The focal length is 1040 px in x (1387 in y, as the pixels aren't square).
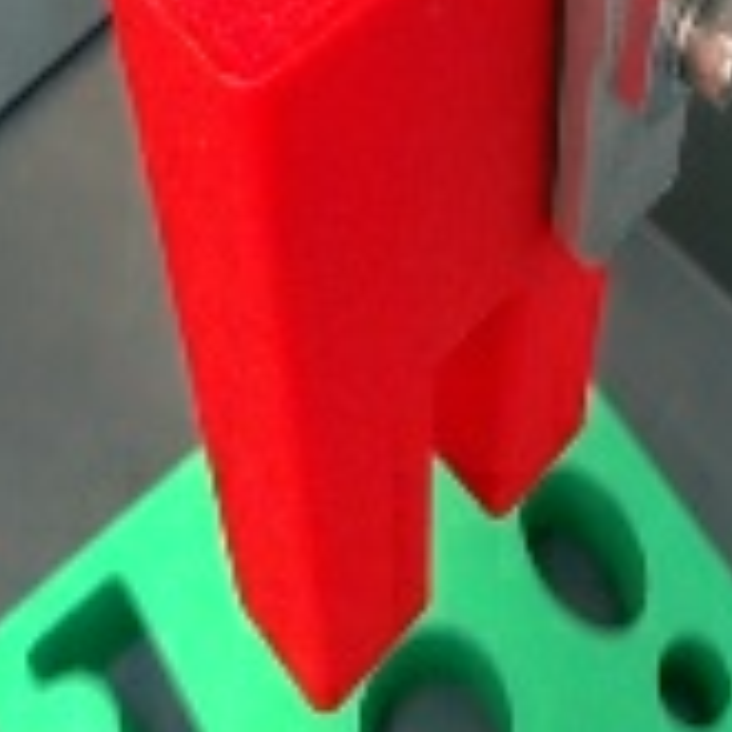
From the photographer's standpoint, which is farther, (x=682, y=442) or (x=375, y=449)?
(x=682, y=442)

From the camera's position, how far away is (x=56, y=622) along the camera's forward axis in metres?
0.384

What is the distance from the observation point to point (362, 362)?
0.133 meters

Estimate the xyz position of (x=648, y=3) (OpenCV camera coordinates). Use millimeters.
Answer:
(32, -30, 112)

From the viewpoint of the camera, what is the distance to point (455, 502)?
0.387 metres

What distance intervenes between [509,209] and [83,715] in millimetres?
280

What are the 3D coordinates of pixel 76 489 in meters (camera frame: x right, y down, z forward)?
(-0.121, 0.039, 0.457)

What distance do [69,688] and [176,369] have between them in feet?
0.430

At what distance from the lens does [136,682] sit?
1.378 feet

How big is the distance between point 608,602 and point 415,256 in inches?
12.45

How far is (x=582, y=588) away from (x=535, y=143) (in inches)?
12.23

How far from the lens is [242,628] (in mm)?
377

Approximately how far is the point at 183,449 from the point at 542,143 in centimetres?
34.5

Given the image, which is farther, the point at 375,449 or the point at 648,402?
the point at 648,402

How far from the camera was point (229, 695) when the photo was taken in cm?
36.9

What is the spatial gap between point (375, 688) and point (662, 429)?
0.157m

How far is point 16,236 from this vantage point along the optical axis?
1.662 feet

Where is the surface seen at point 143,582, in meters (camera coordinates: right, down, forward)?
(-0.079, 0.058, 0.386)

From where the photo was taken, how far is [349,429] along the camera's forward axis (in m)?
0.140

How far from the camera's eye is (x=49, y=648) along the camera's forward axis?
38.9 centimetres
